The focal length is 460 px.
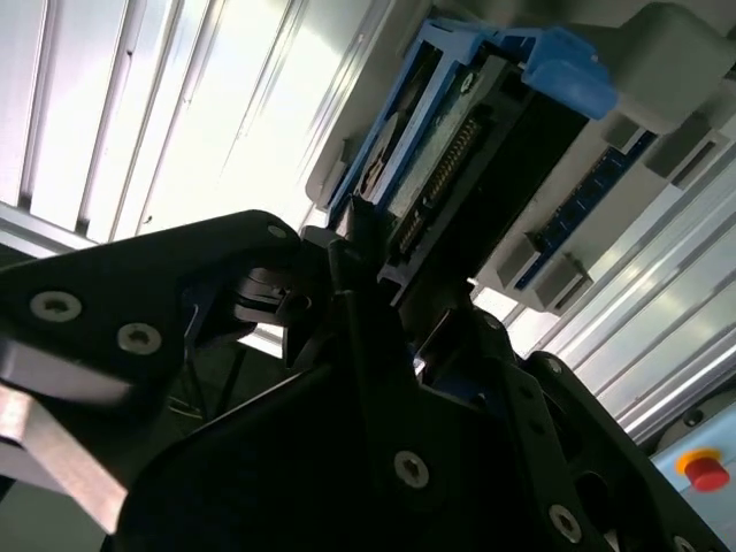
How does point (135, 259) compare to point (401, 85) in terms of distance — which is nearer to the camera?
point (135, 259)

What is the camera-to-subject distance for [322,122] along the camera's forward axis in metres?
0.29

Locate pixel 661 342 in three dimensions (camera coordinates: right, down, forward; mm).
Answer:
(246, 57, 375)

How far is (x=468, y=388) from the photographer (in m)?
0.11

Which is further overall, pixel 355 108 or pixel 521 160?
pixel 355 108

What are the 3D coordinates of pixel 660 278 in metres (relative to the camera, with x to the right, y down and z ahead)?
(0.223, 0.004, 0.343)

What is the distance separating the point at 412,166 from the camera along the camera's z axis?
0.14m

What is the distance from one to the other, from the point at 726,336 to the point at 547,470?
39.7cm

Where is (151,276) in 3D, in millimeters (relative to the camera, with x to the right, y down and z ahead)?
(-38, 0, 80)

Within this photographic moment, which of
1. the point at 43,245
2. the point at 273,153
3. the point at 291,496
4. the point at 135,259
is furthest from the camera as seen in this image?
the point at 43,245

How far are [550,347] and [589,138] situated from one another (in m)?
0.18

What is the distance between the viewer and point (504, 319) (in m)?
0.37

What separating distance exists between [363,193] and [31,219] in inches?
10.92

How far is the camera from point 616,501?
0.09 m

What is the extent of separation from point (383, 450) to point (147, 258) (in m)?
0.05

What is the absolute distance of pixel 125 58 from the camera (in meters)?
0.27

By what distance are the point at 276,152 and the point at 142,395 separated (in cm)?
25.5

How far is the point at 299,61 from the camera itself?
0.885 ft

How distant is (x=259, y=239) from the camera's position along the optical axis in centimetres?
10.2

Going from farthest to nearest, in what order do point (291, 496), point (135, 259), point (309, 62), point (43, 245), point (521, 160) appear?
point (43, 245) > point (309, 62) > point (521, 160) > point (135, 259) > point (291, 496)

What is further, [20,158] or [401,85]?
[20,158]

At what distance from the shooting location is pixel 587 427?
10.1 cm

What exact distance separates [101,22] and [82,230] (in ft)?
0.48
